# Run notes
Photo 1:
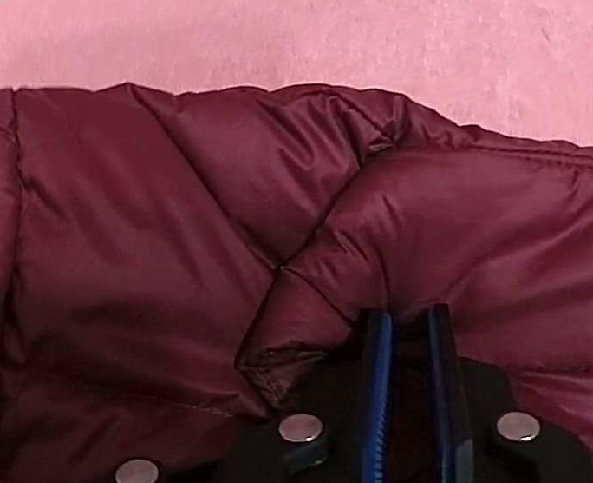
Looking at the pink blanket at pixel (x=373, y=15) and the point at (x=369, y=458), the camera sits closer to the point at (x=369, y=458).
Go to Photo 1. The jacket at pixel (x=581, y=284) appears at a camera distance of 10.3 centimeters.
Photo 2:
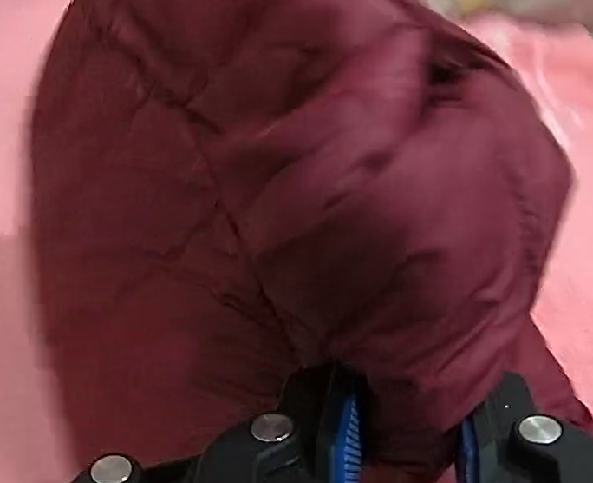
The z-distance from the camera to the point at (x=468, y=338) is 7.9 centimeters.
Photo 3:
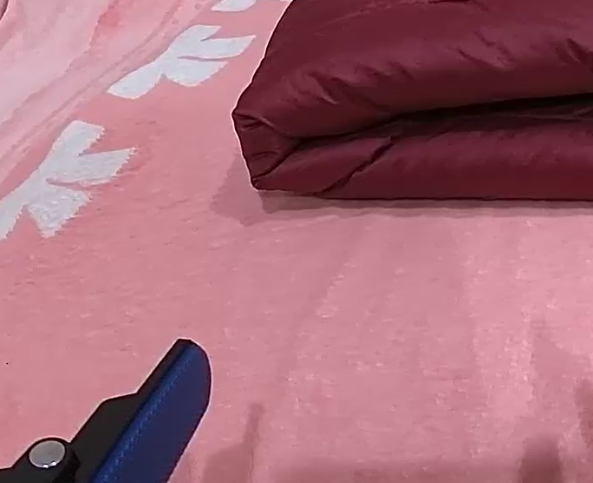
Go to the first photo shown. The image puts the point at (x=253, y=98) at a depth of 12.2 centimeters.
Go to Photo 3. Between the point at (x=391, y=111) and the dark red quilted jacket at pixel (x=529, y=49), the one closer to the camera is the dark red quilted jacket at pixel (x=529, y=49).
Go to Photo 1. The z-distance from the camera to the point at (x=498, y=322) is 10.7 centimeters.
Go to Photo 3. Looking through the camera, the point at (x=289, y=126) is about 20.2 centimeters away.
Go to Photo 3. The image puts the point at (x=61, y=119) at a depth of 37.8 centimeters.
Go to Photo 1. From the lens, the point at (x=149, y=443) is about 9.8 centimeters away.
